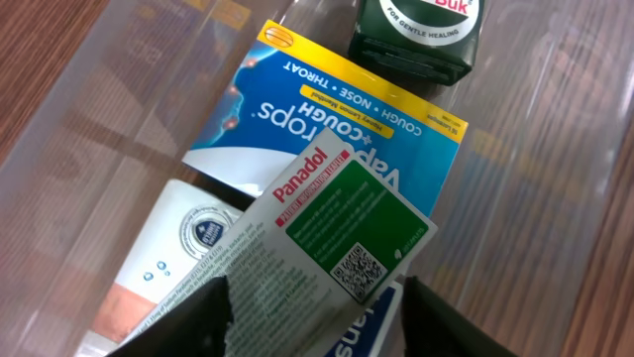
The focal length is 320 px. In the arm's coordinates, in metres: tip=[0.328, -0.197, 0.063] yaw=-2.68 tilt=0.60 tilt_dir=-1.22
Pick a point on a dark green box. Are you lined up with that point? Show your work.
Dark green box: at (417, 35)
Going straight down, the gripper lands at: (312, 289)
Error right in the picture ~ 0.054 m
Error up in the picture ~ 0.115 m
Picture right, in the arm's axes = (cos(yaw), sin(yaw)) = (cos(-2.68), sin(-2.68)) = (-0.895, -0.445)
Picture up, in the arm's axes = (-sin(yaw), cos(yaw)) = (0.445, -0.895)
Move = error right * picture right + error up * picture up = 0.054 * (-0.895, -0.445) + 0.115 * (0.445, -0.895) = (0.003, -0.127) m
Target = tip + move = (0.328, -0.197) + (0.003, -0.127) = (0.331, -0.324) m
Distance to move = sqrt(0.003**2 + (-0.127)**2) = 0.127 m
Lined up (within 0.02 m)? 0.127 >= 0.02, so no
